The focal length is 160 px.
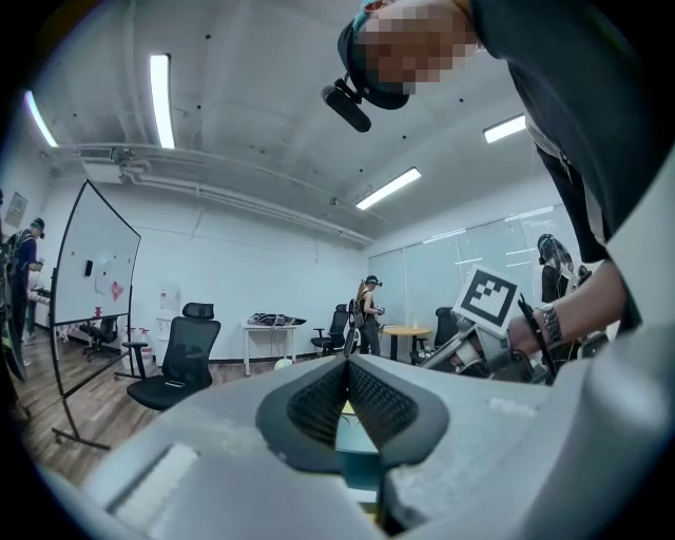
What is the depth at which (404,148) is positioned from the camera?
2.13 m

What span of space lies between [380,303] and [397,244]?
1338mm

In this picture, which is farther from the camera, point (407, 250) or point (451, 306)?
point (407, 250)

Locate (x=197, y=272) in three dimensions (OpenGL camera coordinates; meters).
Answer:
(-2.270, 0.004, -1.996)

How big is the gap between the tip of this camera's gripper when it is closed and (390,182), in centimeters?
241.9

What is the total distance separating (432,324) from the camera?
7.959 ft

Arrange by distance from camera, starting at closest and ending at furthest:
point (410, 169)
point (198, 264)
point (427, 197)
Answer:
point (410, 169), point (198, 264), point (427, 197)

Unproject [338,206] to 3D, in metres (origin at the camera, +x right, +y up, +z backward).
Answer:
(-0.097, 1.560, -3.543)

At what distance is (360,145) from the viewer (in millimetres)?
2182

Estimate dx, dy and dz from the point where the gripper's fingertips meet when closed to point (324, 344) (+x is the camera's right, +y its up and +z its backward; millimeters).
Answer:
(-304, -1132, -2382)

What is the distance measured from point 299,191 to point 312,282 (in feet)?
6.35

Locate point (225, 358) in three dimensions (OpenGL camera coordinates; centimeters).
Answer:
(-188.7, -137.7, -204.4)

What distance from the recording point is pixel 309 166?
8.628 feet

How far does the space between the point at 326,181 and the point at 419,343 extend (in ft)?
11.78

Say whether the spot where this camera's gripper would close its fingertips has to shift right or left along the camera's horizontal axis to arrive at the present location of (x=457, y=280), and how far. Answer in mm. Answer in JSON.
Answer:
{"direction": "right", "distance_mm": 1817}

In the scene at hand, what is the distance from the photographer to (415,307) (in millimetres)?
2755

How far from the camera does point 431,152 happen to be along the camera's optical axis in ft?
6.74

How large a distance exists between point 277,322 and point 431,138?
3605 mm

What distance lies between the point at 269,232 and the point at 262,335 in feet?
6.19

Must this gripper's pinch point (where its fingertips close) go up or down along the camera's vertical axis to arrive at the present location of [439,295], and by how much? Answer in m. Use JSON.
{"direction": "down", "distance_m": 0.332}

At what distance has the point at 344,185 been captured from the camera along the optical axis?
122.84 inches

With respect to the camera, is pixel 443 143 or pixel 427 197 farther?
pixel 427 197

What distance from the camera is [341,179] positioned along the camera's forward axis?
9.759ft

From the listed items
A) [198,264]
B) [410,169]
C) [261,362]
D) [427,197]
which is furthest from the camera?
[427,197]

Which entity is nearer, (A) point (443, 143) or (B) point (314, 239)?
(A) point (443, 143)

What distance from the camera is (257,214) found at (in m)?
2.72

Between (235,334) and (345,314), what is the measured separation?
1.96m
